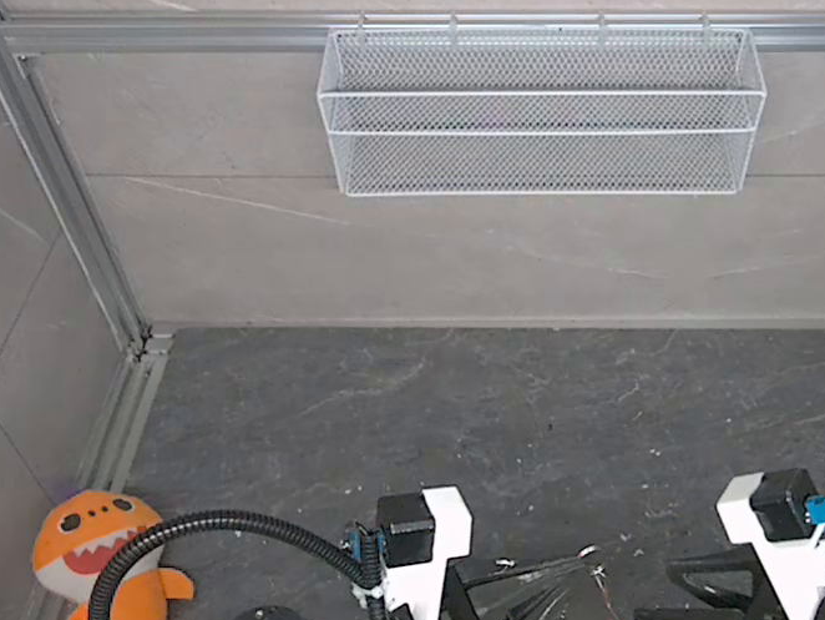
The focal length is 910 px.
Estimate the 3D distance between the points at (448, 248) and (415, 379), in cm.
17.4
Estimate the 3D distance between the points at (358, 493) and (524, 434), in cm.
21.3
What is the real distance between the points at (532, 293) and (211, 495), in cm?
48.0
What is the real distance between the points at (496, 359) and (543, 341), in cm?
7.1
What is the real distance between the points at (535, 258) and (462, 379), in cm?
18.3
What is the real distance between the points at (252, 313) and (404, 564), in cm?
85.4
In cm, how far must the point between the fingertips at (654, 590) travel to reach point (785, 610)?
10.5
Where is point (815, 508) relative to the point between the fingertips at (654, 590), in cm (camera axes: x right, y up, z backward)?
7.1, 6.6, 10.8
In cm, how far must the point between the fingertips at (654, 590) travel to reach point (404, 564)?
18.5
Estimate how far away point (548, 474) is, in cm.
107.8
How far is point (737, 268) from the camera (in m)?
1.20
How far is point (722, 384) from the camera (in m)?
1.17
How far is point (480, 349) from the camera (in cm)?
120.5
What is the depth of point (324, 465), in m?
1.09
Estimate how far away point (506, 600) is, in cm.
53.6
